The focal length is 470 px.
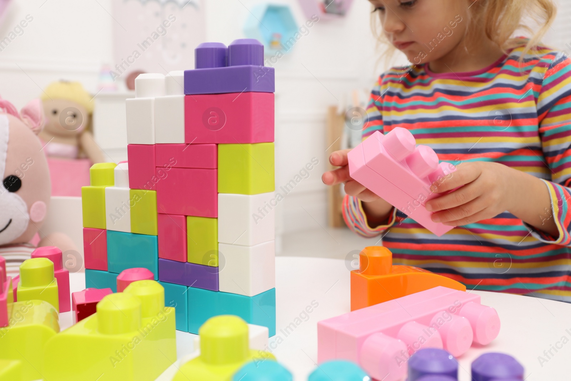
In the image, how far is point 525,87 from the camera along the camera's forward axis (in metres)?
0.70

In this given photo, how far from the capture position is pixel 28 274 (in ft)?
1.37

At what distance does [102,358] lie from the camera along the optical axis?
0.32 meters

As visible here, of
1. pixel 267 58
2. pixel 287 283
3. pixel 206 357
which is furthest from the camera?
pixel 267 58

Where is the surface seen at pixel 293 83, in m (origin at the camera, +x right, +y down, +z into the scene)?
(0.04, -0.52, 2.29)

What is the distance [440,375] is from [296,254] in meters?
1.60

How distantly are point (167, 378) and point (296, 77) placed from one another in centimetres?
207

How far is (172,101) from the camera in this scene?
0.43 metres

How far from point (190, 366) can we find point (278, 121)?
1.89 metres

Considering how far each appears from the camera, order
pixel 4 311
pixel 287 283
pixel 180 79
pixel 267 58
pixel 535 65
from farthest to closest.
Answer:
pixel 267 58 → pixel 535 65 → pixel 287 283 → pixel 180 79 → pixel 4 311

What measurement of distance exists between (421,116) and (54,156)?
3.52 feet

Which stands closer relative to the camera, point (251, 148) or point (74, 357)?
point (74, 357)

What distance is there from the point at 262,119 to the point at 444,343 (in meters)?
0.23

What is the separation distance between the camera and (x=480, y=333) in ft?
1.24

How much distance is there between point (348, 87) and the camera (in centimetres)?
255

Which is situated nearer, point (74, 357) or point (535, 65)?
point (74, 357)

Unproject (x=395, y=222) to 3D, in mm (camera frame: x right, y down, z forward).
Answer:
(187, 55, 799)

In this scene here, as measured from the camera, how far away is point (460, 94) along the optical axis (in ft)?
2.48

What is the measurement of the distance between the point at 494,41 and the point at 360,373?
67cm

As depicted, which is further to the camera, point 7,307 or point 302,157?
point 302,157

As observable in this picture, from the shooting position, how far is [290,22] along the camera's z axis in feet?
7.24

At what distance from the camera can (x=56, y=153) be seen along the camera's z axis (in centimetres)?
136

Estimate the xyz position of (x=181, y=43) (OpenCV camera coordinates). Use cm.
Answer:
(-42, -59, 190)
